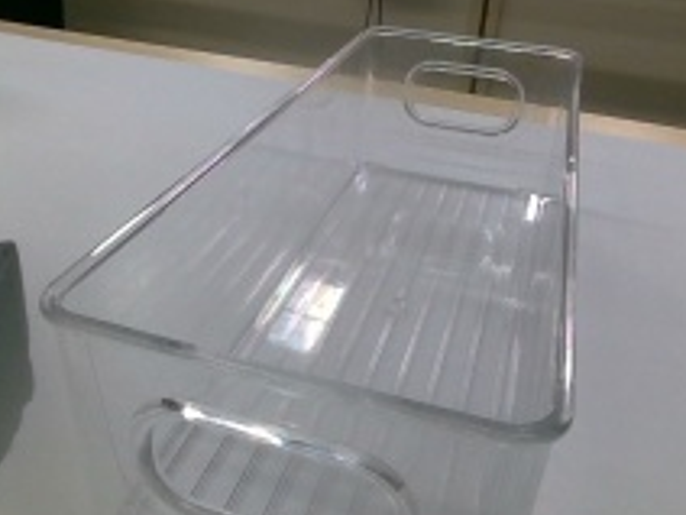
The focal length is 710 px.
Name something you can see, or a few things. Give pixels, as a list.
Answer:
- bin (331, 367)

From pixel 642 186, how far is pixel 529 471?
0.986 ft

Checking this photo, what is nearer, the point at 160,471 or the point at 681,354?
the point at 160,471

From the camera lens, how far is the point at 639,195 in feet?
1.203

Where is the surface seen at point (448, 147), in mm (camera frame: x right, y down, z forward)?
(52, -56, 356)

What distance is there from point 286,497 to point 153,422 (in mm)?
50

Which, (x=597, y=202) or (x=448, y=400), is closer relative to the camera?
(x=448, y=400)

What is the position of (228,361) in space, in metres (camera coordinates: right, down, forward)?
(-0.020, 0.018, 0.121)

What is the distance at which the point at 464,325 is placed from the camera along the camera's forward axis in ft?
0.861

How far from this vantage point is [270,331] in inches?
9.84

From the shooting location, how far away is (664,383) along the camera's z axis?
24.4 cm

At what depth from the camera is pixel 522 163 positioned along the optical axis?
34.9cm

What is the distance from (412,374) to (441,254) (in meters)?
0.078

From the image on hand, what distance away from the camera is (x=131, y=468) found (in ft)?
0.486

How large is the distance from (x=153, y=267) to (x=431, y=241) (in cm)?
16.6

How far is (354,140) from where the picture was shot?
343 mm

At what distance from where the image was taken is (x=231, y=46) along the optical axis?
5.429ft

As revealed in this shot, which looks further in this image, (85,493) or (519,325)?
(519,325)
